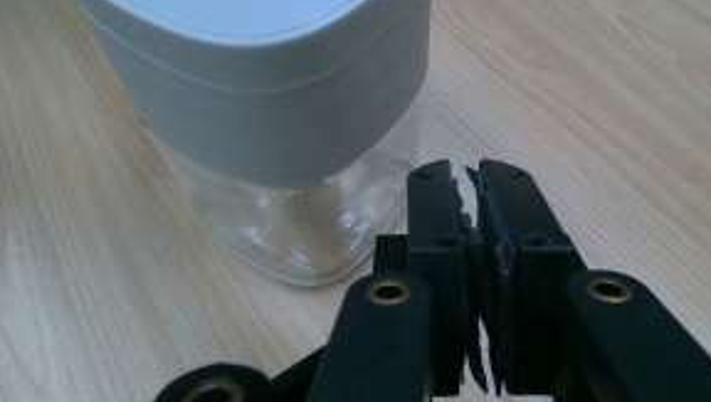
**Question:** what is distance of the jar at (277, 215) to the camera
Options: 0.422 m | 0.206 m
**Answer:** 0.206 m

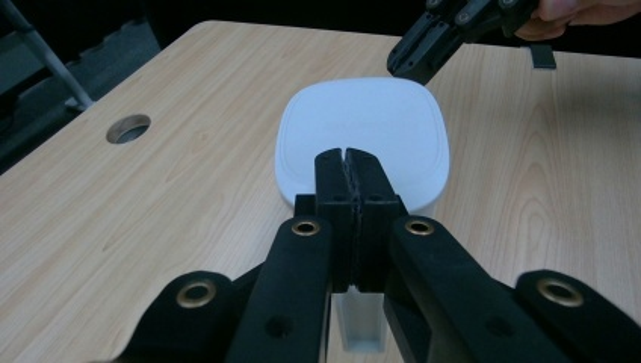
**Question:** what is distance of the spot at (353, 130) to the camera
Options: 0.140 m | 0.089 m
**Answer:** 0.140 m

